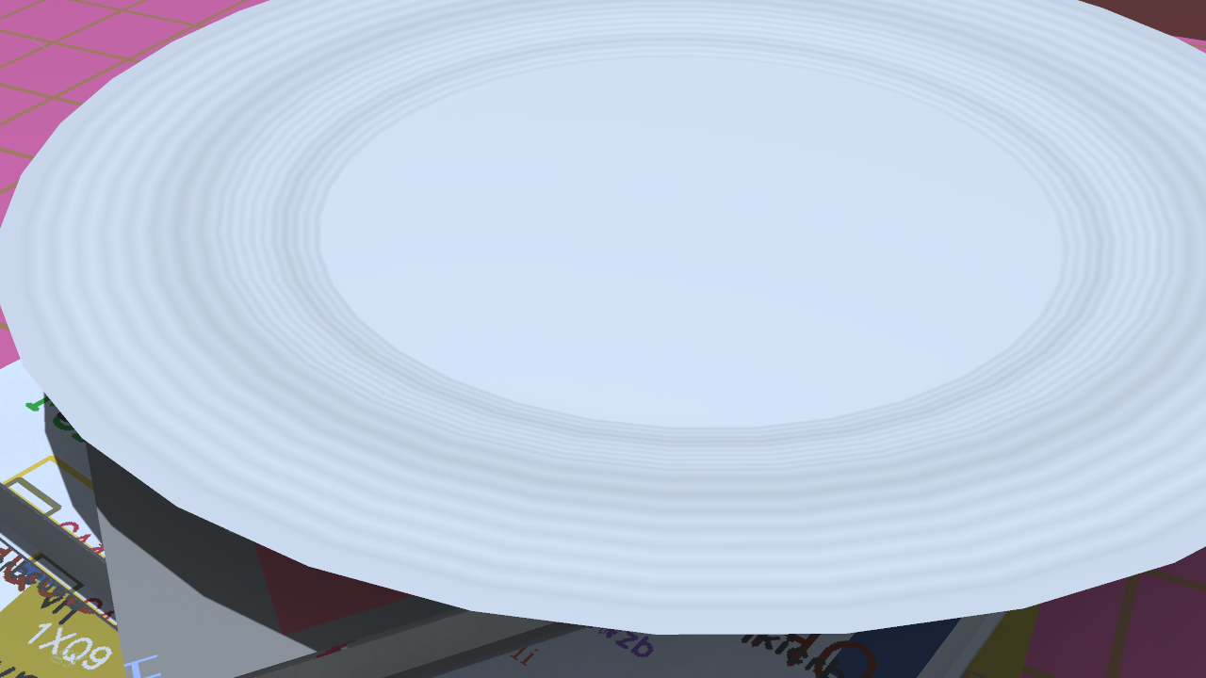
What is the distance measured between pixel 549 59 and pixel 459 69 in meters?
0.020

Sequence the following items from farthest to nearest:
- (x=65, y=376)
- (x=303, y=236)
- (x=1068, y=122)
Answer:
(x=1068, y=122), (x=303, y=236), (x=65, y=376)

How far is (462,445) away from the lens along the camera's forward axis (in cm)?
16.3

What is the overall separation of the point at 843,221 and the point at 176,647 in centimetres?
12.6

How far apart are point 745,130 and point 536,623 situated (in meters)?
0.119

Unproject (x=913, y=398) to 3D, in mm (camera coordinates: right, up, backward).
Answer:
(43, -8, -180)

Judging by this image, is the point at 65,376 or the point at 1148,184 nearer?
the point at 65,376

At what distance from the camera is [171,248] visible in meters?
0.200

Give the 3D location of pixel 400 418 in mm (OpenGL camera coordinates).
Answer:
(-26, -10, -167)

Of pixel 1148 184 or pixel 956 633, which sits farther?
pixel 1148 184

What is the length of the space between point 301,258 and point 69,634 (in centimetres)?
6.5

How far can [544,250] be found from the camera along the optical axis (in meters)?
0.213

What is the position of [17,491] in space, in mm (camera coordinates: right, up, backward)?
(-83, -22, -187)

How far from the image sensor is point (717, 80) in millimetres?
268

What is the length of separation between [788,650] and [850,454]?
0.025 metres

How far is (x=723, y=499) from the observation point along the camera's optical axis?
6.04 inches

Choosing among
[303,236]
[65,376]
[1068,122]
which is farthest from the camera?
[1068,122]

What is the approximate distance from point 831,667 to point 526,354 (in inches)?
2.42

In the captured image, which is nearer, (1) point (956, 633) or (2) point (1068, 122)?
(1) point (956, 633)

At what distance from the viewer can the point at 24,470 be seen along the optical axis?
0.626ft

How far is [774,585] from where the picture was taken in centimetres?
13.8

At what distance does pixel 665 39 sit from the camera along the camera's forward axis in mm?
281

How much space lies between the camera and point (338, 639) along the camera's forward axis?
5.92 inches
